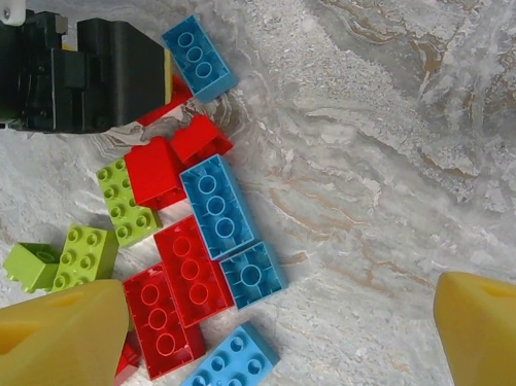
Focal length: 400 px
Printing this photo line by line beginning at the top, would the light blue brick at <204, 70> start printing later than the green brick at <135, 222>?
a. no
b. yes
a
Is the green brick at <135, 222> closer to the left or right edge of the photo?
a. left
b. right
a
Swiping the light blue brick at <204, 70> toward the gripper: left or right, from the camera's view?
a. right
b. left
a
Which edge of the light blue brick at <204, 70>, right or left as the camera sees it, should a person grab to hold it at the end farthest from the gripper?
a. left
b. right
a
